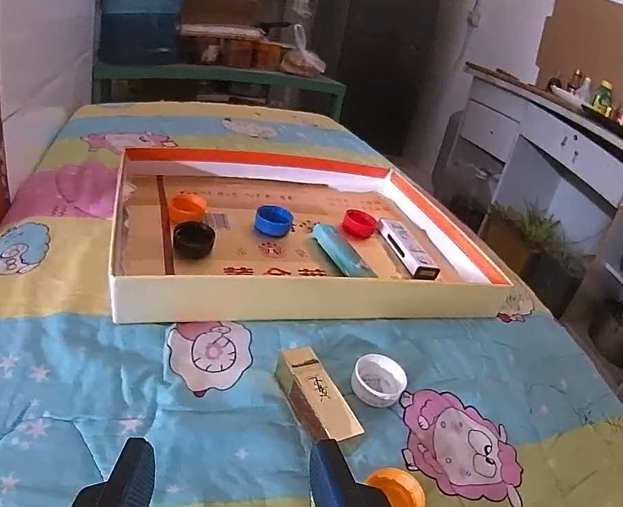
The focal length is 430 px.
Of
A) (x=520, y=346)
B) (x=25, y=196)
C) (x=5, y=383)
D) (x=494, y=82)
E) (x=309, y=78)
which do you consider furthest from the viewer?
(x=494, y=82)

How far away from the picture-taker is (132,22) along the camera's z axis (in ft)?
3.614

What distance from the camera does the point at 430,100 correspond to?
8.358ft

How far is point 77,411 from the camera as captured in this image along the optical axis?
169mm

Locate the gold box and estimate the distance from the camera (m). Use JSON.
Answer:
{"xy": [318, 394], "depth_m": 0.200}

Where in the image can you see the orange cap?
(397,491)

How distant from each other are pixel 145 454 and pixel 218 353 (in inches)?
4.99

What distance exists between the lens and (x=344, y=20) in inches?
83.36

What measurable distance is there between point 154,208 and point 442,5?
271.9cm

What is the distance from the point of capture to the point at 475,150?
1.717m

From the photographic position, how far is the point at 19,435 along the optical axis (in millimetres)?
147

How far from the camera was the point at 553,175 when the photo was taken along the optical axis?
1570 millimetres

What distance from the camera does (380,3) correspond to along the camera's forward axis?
82.69 inches

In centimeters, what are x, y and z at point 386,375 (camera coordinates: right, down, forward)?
(4.5, 6.8, 23.7)

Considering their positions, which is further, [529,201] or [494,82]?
[529,201]

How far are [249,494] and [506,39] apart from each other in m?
2.528

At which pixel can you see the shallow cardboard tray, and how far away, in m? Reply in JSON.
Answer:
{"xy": [313, 307], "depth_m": 0.265}

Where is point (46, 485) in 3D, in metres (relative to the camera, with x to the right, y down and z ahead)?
(-0.108, 0.093, 0.132)

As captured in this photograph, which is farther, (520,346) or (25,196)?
(25,196)

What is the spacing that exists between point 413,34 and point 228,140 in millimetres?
2183
